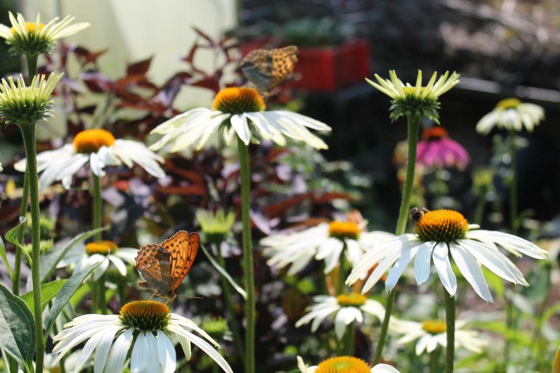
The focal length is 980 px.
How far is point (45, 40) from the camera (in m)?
0.601
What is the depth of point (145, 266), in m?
0.519
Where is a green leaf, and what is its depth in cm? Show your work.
Pixel: (67, 294)
Edge pixels: (45, 337), (105, 257)
Apparent size = √((105 - 45)² + (337 - 257)²) = 100 px
Physical size ≈ 5.3 cm
Distance from the camera = focal length · physical size / apparent size = 980 · 5.3 / 100 = 51.9 cm
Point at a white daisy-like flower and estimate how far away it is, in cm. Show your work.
Pixel: (440, 249)
Edge pixels: (354, 265), (544, 250)
Apparent size = √((544 - 354)² + (265 - 250)²) = 191 px
Physical size ≈ 10.9 cm
Distance from the camera = focal length · physical size / apparent size = 980 · 10.9 / 191 = 55.9 cm
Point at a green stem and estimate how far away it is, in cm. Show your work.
Pixel: (400, 221)
Edge pixels: (378, 362), (417, 115)
Apparent size = √((417 - 378)² + (362 - 115)²) = 250 px
Physical size ≈ 14.8 cm
Distance from the camera = focal length · physical size / apparent size = 980 · 14.8 / 250 = 58.0 cm
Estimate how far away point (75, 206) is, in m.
0.831
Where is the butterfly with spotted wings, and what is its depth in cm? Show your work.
Pixel: (167, 263)
Edge pixels: (145, 289), (192, 233)
Apparent size = √((192 - 145)² + (289 - 233)²) = 73 px
Physical size ≈ 3.9 cm
Distance from the camera = focal length · physical size / apparent size = 980 · 3.9 / 73 = 52.4 cm
